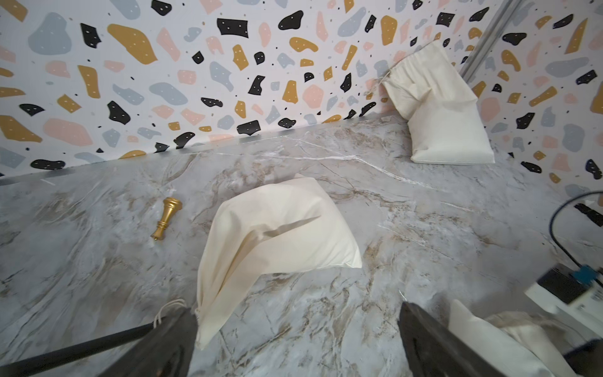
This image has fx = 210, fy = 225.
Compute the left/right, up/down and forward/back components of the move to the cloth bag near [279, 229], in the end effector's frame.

left by 0.9 inches, down by 3.0 inches, forward by 6.6 inches

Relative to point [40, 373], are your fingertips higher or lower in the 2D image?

higher

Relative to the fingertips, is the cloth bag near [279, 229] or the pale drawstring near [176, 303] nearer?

the cloth bag

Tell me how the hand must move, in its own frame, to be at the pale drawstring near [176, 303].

left by 6.6 inches, down by 6.6 inches, forward by 5.4 inches

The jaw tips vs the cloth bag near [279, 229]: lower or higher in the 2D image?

lower

